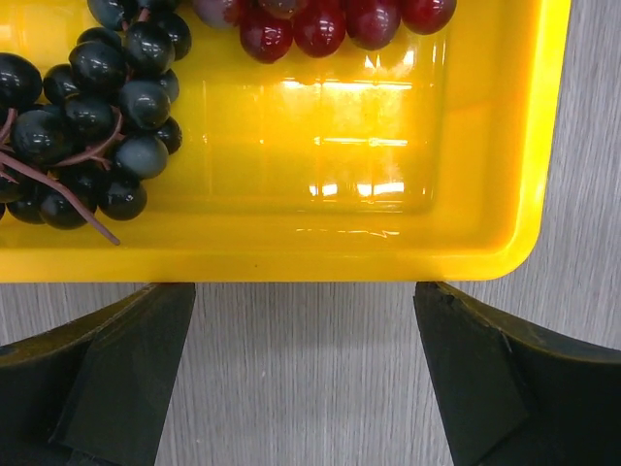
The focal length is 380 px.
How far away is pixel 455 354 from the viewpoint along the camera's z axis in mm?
109

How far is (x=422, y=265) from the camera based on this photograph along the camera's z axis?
0.130 meters

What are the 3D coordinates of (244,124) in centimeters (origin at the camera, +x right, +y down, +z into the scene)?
(-3.0, -5.0, 17.1)

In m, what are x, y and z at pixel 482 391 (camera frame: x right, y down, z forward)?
(0.042, 0.038, 0.093)

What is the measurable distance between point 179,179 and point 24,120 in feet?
0.202

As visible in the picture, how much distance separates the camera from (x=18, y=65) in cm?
13.0

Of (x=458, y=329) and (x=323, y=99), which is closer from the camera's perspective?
(x=458, y=329)

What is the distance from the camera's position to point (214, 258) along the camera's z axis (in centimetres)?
12.4

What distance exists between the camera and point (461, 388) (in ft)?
0.345

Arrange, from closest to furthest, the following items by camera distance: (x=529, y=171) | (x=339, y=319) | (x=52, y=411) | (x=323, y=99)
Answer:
(x=52, y=411) < (x=529, y=171) < (x=323, y=99) < (x=339, y=319)

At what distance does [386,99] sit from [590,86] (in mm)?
104

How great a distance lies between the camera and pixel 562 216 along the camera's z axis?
19.8cm

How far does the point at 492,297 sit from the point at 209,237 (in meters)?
0.153

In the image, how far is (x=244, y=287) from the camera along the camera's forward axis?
0.190 m

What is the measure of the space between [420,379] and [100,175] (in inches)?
7.29

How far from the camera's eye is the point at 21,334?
0.606 feet

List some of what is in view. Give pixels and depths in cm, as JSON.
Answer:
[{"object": "yellow tray", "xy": [292, 260], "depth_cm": 12.6}]

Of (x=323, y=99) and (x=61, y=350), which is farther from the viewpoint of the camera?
(x=323, y=99)
